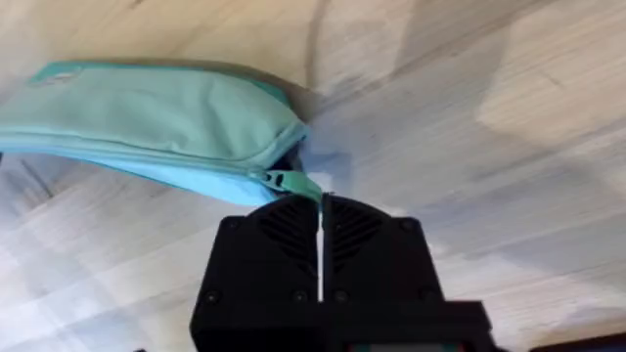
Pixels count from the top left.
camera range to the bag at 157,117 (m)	0.209
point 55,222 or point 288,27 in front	point 288,27
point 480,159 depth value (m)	0.251
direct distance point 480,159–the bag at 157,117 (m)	0.213
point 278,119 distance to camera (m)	0.213
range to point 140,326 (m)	0.390
